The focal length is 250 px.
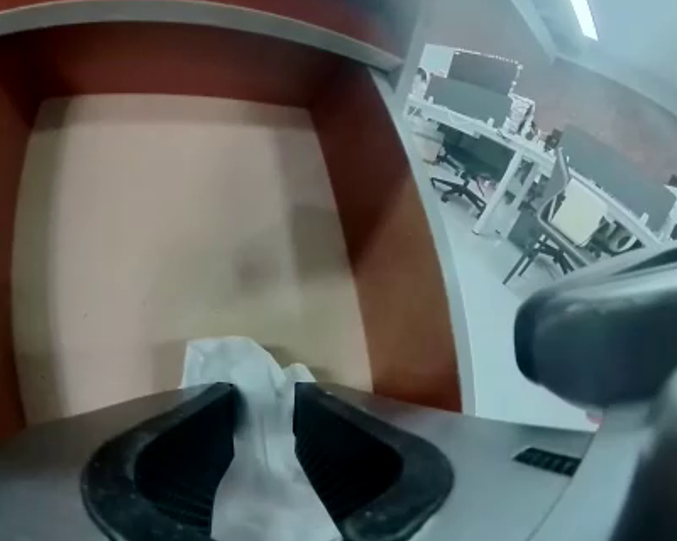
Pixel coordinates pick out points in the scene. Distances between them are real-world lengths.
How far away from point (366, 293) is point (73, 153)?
0.172m

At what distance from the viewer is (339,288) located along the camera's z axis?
0.477 ft

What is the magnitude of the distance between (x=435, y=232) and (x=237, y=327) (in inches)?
3.85

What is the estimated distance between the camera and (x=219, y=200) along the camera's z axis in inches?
4.47

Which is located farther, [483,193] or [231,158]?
[483,193]

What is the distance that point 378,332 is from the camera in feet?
0.461

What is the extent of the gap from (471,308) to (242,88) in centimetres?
160.6

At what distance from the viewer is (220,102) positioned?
0.123 meters

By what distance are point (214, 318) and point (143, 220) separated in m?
0.057

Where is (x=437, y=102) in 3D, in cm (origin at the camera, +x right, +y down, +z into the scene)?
(96.4, -146.4, 205.4)

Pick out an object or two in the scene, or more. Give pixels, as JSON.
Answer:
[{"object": "shelf board", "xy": [165, 24]}]

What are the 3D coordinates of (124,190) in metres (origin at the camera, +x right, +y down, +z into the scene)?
(-0.096, -0.037, 0.085)

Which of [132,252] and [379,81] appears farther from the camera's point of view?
[379,81]

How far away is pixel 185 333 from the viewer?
0.309ft

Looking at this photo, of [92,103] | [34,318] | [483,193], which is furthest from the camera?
[483,193]

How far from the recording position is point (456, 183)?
265.3cm

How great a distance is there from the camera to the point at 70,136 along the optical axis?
0.227 ft

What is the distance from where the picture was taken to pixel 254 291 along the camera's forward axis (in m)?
0.116
